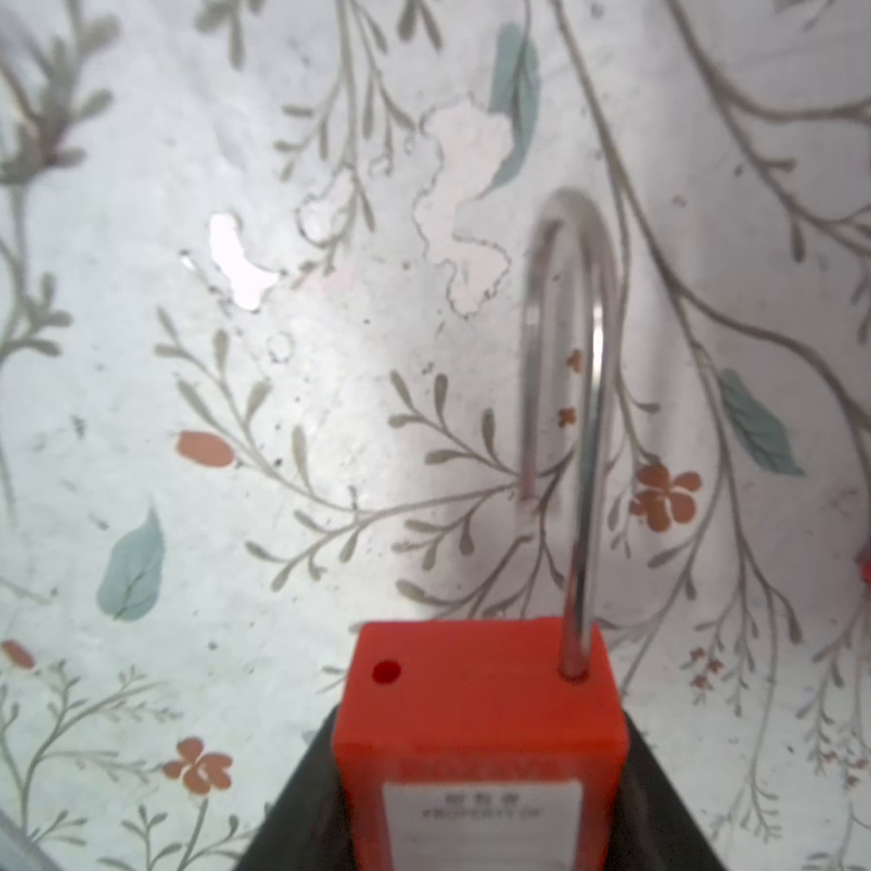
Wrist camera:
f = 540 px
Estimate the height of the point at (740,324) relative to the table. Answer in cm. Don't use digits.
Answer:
zero centimetres
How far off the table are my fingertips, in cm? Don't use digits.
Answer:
three centimetres
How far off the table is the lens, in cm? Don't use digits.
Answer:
nine centimetres
